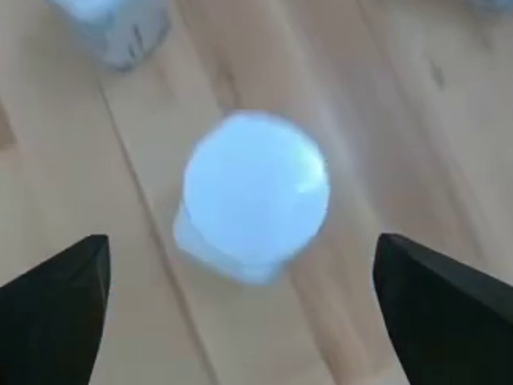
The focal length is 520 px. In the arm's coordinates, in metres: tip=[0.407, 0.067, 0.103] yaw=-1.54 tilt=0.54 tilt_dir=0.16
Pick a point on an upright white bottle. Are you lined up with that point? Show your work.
Upright white bottle: at (250, 203)
Spot straight below the gripper: (248, 260)
Offset right in the image ≈ 0.001 m
Offset up in the image ≈ 0.015 m
Image right, in the arm's axes = (cos(yaw), sin(yaw)) = (cos(-1.54), sin(-1.54)) = (0.031, -1.000)
Image up, in the arm's axes = (-sin(yaw), cos(yaw)) = (1.000, 0.031)
Move = offset right × image right + offset up × image up = 0.001 × (0.031, -1.000) + 0.015 × (1.000, 0.031) = (0.015, -0.001) m
Target = tip + move = (0.407, 0.067) + (0.015, -0.001) = (0.422, 0.066) m
Length of the move = √(0.015² + (-0.001)²) = 0.015 m
Lined up (within 0.02 m)? 0.015 < 0.02, so yes
